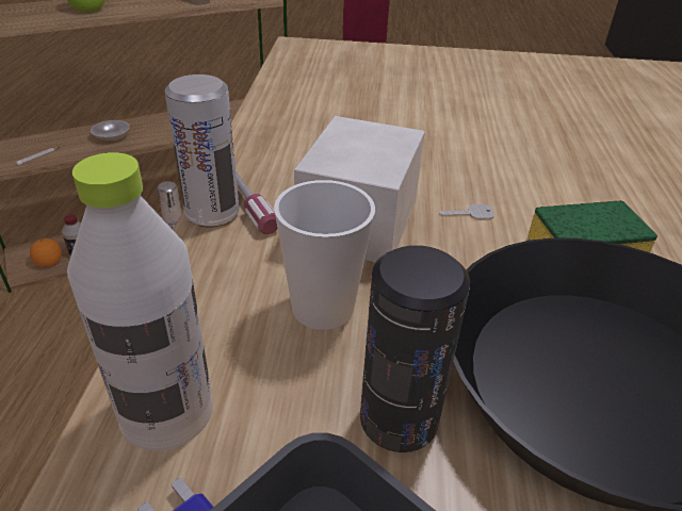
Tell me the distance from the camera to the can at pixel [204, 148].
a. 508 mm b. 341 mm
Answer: a.
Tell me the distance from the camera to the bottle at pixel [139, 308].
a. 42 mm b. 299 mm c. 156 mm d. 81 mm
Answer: b.
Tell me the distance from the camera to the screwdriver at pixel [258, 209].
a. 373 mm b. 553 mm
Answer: b.
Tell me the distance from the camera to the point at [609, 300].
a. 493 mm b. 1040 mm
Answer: a.
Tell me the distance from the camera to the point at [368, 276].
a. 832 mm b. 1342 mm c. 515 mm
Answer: c.
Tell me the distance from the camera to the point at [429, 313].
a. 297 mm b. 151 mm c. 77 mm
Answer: a.
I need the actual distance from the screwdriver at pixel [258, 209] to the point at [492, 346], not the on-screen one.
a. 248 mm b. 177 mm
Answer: a.
